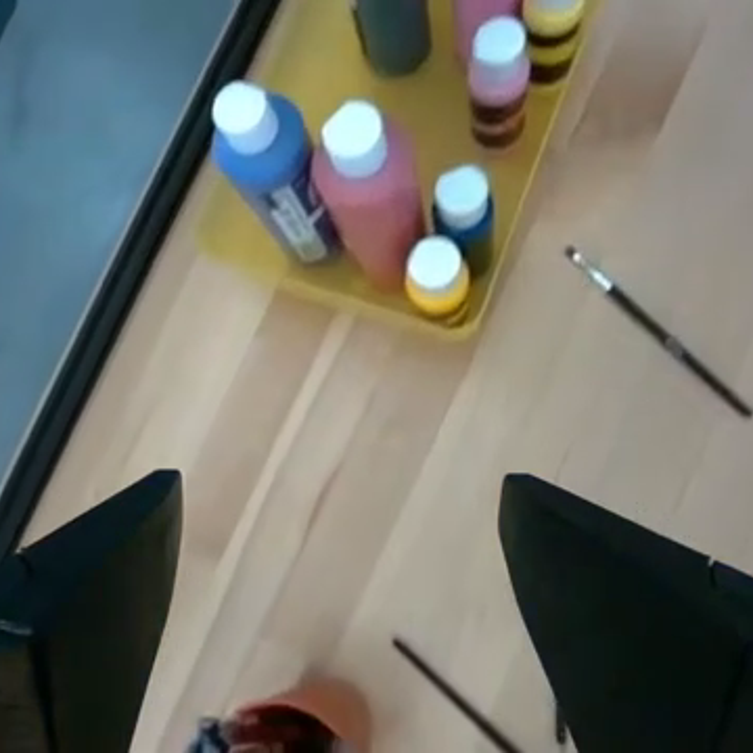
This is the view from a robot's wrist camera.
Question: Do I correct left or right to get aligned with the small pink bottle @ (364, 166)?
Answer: The small pink bottle @ (364, 166)? right.

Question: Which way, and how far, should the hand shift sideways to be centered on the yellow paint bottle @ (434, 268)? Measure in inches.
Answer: 2.7 in to the right, approximately.

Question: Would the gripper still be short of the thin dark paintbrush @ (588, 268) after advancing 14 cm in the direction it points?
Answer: yes

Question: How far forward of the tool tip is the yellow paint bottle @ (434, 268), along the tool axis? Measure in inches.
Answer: The yellow paint bottle @ (434, 268) is 9.8 in ahead.

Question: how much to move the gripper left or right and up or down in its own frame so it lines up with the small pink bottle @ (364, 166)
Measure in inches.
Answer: In the tool frame, pointing the fingers straight at the small pink bottle @ (364, 166) calls for a shift of 1.2 in to the right and 1.7 in up.

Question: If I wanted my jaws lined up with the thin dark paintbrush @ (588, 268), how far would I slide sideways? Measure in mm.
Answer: Something like 182 mm to the right.

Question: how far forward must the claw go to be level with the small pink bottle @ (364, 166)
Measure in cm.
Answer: Approximately 23.0 cm.

